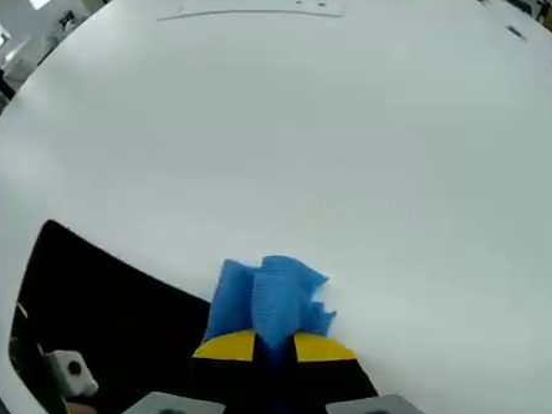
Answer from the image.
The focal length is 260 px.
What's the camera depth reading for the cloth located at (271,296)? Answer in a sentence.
The estimated depth of the cloth located at (271,296) from the camera is 10.6 centimetres.
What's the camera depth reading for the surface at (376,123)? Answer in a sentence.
The estimated depth of the surface at (376,123) from the camera is 18.2 centimetres.
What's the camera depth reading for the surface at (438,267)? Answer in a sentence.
The estimated depth of the surface at (438,267) from the camera is 13.5 centimetres.
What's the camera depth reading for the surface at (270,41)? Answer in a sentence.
The estimated depth of the surface at (270,41) from the camera is 24.3 centimetres.
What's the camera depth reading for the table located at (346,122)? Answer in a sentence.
The estimated depth of the table located at (346,122) from the camera is 18.4 centimetres.
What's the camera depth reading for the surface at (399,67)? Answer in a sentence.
The estimated depth of the surface at (399,67) from the camera is 21.1 centimetres.
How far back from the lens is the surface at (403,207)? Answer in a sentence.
The surface at (403,207) sits 15.3 centimetres from the camera.
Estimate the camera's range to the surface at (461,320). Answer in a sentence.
Along the camera's viewing axis, the surface at (461,320) is 11.9 centimetres out.
